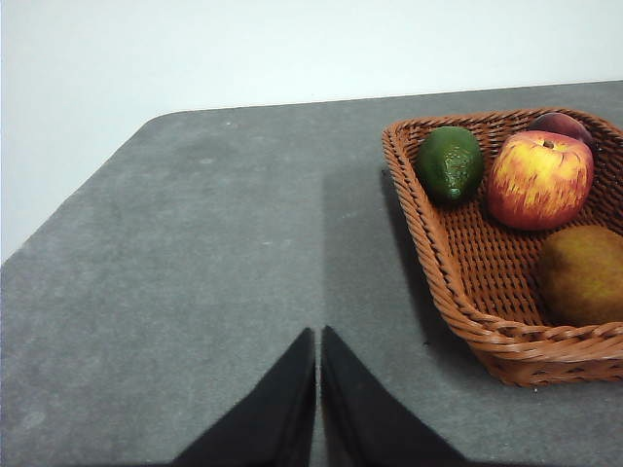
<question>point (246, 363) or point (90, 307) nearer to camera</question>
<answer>Point (246, 363) sits closer.</answer>
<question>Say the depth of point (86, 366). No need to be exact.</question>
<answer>Looks like 27 centimeters.</answer>
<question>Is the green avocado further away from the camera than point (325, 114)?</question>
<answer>No</answer>
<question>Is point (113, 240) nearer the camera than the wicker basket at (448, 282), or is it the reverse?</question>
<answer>That would be the wicker basket at (448, 282).</answer>
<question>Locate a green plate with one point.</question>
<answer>I don't see any green plate in this image.</answer>
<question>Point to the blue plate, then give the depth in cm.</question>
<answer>I'd need a view that shows the blue plate, and this one doesn't.</answer>
